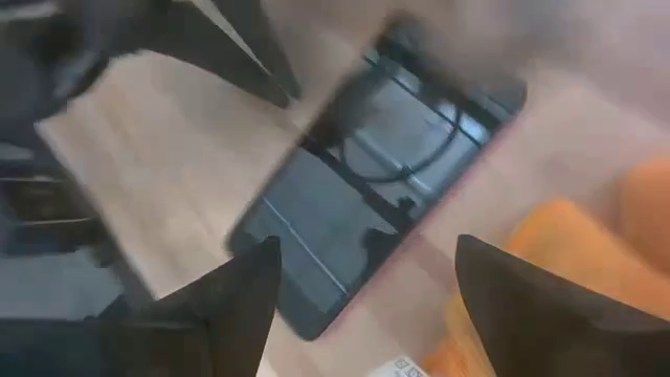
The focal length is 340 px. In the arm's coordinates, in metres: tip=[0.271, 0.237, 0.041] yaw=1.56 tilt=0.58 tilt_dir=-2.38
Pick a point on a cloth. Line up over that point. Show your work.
Cloth: pixel (565, 251)
Going straight down, the gripper lands at: (405, 235)
Error right in the image ≈ 0.062 m
Error up in the image ≈ -0.003 m
Image right, in the arm's axes = (cos(yaw), sin(yaw)) = (cos(1.56), sin(1.56)) = (0.011, 1.000)
Image up, in the arm's axes = (-sin(yaw), cos(yaw)) = (-1.000, 0.011)
Move = error right × image right + error up × image up = 0.062 × (0.011, 1.000) + (-0.003) × (-1.000, 0.011) = (0.004, 0.062) m
New position = tip + move = (0.271, 0.237) + (0.004, 0.062) = (0.275, 0.299) m
Distance to move = √(0.004² + 0.062²) = 0.062 m
Lined up before the move (within 0.02 m)? 0.062 ≥ 0.02, so no
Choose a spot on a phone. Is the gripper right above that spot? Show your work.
Phone: pixel (366, 189)
Going straight down, the gripper lands at: (405, 235)
Error right in the image ≈ -0.018 m
Error up in the image ≈ 0.022 m
Image right, in the arm's axes = (cos(yaw), sin(yaw)) = (cos(1.56), sin(1.56)) = (0.011, 1.000)
Image up, in the arm's axes = (-sin(yaw), cos(yaw)) = (-1.000, 0.011)
Move = error right × image right + error up × image up = -0.018 × (0.011, 1.000) + 0.022 × (-1.000, 0.011) = (-0.022, -0.018) m
New position = tip + move = (0.271, 0.237) + (-0.022, -0.018) = (0.249, 0.219) m
Distance to move = √((-0.022)² + (-0.018)²) = 0.028 m
Lined up (within 0.02 m)? 0.028 ≥ 0.02, so no
